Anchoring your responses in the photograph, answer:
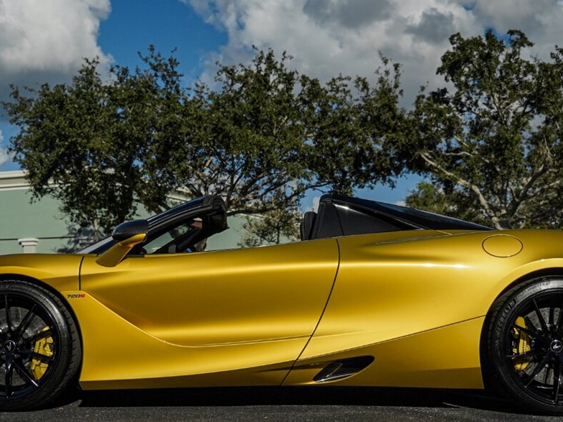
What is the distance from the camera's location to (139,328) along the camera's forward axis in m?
4.18

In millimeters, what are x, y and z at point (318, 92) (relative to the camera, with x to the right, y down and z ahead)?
(1169, -3787, 25268)

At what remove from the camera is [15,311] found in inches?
170

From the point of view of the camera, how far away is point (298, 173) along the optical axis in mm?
23549

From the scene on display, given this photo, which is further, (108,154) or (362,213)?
(108,154)

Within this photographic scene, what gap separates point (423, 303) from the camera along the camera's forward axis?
412cm

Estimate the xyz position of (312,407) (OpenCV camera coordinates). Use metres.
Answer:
(0.17, 1.09, 4.36)

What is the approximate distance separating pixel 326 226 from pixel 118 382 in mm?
1438

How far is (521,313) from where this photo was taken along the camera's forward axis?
4.09 m

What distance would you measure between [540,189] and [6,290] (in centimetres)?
2647

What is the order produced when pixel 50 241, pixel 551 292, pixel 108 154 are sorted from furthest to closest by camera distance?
pixel 50 241 > pixel 108 154 > pixel 551 292

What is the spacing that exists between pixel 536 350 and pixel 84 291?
241cm

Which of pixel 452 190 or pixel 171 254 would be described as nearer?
pixel 171 254

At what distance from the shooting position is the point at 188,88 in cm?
2539

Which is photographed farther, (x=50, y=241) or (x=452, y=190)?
(x=50, y=241)

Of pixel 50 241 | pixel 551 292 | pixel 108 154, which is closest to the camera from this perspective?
pixel 551 292

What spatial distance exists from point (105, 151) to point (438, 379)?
2014 centimetres

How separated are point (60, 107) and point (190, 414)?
2171 cm

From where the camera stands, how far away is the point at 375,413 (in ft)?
13.6

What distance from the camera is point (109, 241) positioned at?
4.60 m

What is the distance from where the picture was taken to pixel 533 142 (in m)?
26.9

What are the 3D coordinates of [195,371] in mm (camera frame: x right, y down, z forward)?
(-447, 837, 4093)

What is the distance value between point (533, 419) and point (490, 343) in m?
0.43
